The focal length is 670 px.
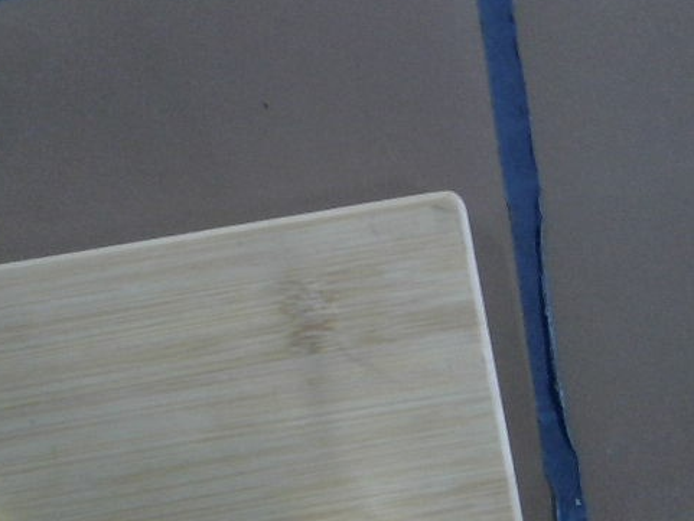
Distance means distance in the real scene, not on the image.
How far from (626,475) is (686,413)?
23 mm

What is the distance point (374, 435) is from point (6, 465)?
0.089 meters

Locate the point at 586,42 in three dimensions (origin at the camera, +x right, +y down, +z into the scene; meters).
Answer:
(0.066, -0.060, 0.193)

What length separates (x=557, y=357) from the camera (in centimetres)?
18.2

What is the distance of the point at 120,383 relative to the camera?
15.9 cm

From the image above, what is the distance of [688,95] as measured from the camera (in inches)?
7.60

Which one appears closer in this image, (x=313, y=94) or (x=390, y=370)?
(x=390, y=370)

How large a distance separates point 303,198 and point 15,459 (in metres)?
0.098

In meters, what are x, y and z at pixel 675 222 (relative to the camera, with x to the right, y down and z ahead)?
(0.089, -0.010, 0.189)

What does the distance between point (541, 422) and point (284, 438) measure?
6.9cm

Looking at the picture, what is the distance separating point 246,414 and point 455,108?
99 mm

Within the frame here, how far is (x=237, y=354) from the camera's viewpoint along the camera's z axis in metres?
0.162

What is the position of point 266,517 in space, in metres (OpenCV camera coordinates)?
(-0.019, 0.062, 0.158)

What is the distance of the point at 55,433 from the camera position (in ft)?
0.514

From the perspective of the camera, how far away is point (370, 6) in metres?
0.189

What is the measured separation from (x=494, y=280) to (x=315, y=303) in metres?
0.051

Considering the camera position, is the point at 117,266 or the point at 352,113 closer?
the point at 117,266

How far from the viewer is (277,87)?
0.185 metres

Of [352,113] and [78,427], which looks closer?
[78,427]

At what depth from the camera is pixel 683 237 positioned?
7.41 inches

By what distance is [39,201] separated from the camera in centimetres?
17.6
